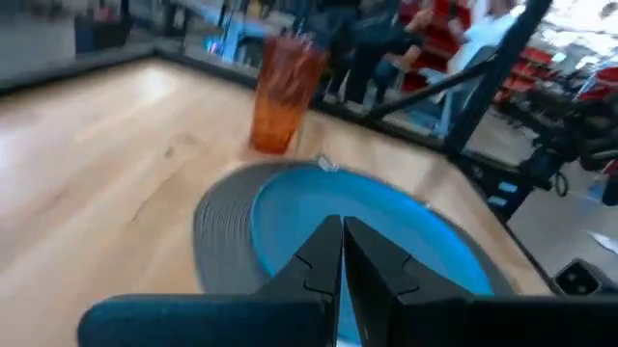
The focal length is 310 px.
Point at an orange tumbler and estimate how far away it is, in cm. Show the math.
Pixel: (294, 59)
Opposite edges: (279, 153), (297, 38)
Span in pixels = √((297 − 279)² + (153 − 38)²) = 116 px
Actual span ≈ 16.9 cm
Depth = focal length × actual span / span in pixels = 310 × 16.9 / 116 = 45.2 cm
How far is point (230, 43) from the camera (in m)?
2.521
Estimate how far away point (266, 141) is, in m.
0.479
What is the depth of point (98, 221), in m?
0.273
